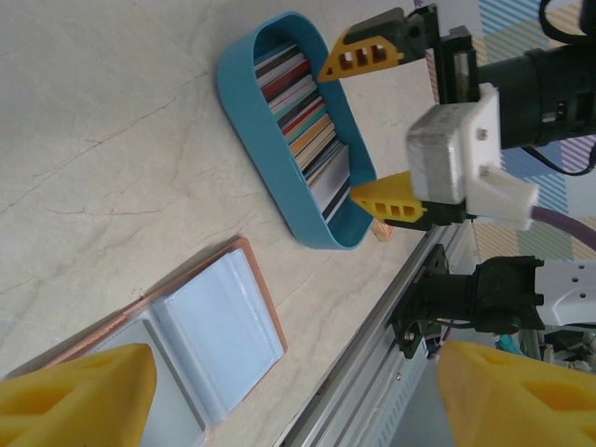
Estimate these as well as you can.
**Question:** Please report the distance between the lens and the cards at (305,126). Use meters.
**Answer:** 0.302

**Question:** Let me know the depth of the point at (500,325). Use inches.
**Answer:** 16.7

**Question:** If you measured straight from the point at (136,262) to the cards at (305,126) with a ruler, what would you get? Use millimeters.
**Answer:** 171

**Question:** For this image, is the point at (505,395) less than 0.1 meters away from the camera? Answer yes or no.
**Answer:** Yes.

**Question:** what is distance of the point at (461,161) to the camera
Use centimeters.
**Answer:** 17.7

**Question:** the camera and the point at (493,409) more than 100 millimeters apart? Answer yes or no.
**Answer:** No.

